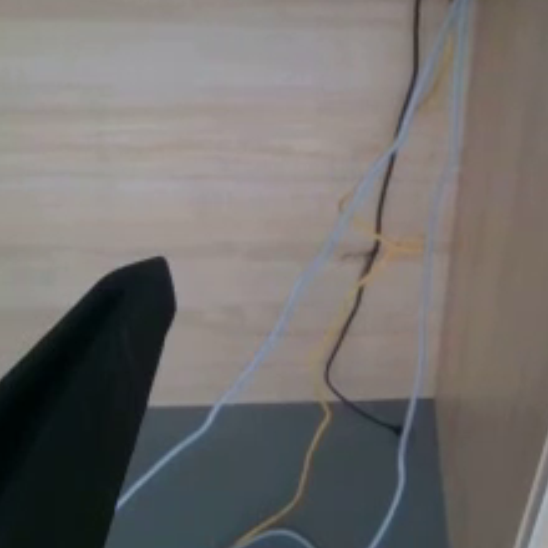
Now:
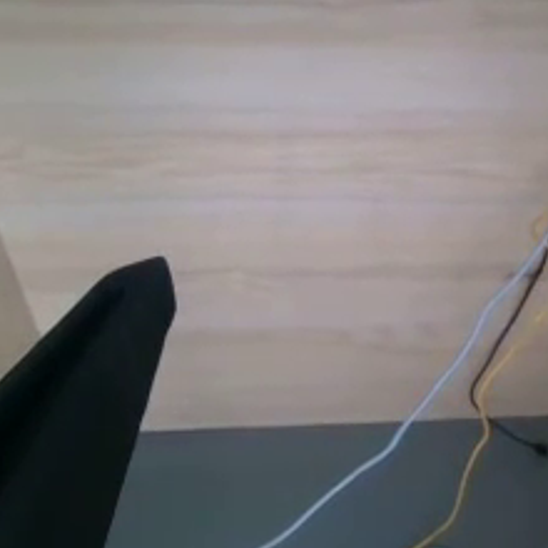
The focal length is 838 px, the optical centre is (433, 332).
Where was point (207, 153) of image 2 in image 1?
[17, 128]
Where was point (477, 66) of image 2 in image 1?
[273, 42]
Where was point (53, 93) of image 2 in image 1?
out of view
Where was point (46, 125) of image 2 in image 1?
out of view
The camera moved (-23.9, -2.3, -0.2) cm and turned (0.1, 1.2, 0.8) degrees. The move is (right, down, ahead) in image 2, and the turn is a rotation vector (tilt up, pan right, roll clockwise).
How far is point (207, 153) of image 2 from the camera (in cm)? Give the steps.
In image 1: (17, 128)
Lens distortion: small
Without the rotation = (17, 128) rotated by (-0.1, -1.2, -0.8) degrees = (-8, 133)
Disparity in x = -8 - 207 = -215 px
Pixels from centre = -8 - 433 = -441 px
Depth = (focal length * move right - pixels from centre * move ahead) / disparity = (838 * (-23.9) - (-441) * (-0.2)) / (-215) = (-20028.2 - 88.2) / (-215) = -20116.4 / (-215) = 93.6 cm
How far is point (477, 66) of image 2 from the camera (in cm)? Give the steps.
In image 1: (273, 42)
Lens distortion: small
Without the rotation = (273, 42) rotated by (-0.1, -1.2, -0.8) degrees = (251, 45)
Disparity in x = 251 - 477 = -226 px
Pixels from centre = 251 - 433 = -182 px
Depth = (focal length * move right - pixels from centre * move ahead) / disparity = (838 * (-23.9) - (-182) * (-0.2)) / (-226) = (-20028.2 - 36.4) / (-226) = -20064.6 / (-226) = 88.8 cm
